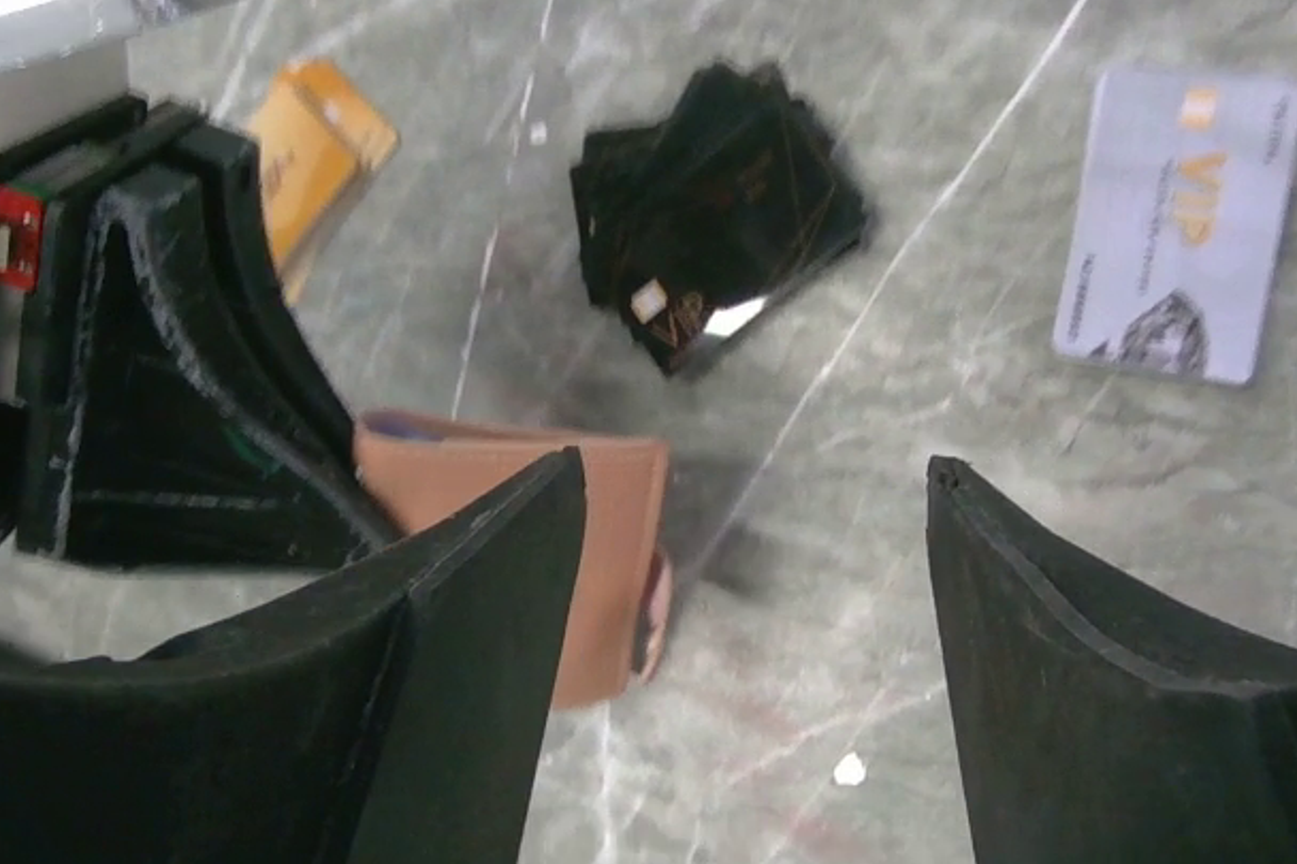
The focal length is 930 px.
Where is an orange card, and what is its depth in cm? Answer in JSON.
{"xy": [318, 146], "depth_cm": 36.0}
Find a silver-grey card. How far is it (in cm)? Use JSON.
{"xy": [1182, 229], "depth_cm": 26.3}
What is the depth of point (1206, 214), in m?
0.261
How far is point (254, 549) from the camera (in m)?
0.236
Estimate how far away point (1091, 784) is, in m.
0.066
